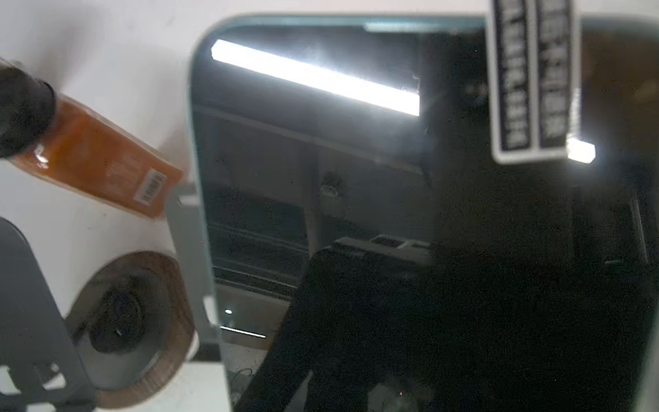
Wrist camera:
<question>Tell me how far into the scene the spot at pixel (289, 26) sits, measured from the camera.</question>
<answer>55 millimeters.</answer>
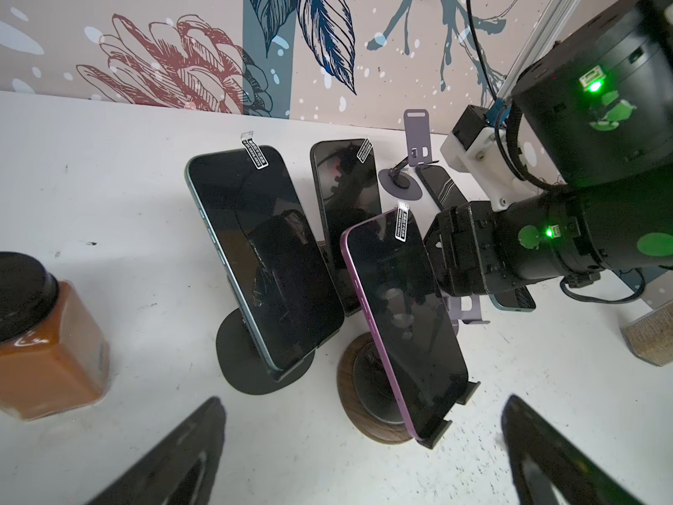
<question>Tell me how far into the scene the spot at pixel (288, 233) sits, measured from the camera.</question>
<answer>220 millimeters.</answer>
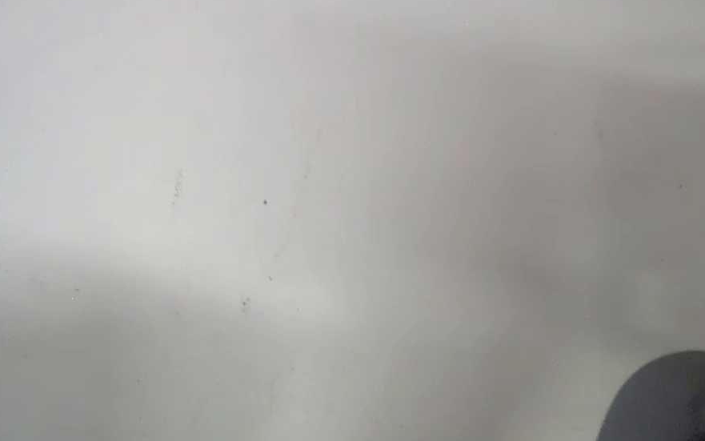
<question>Tell me how far into the scene the spot at pixel (12, 94) sits, measured from the camera.</question>
<answer>256 millimeters.</answer>
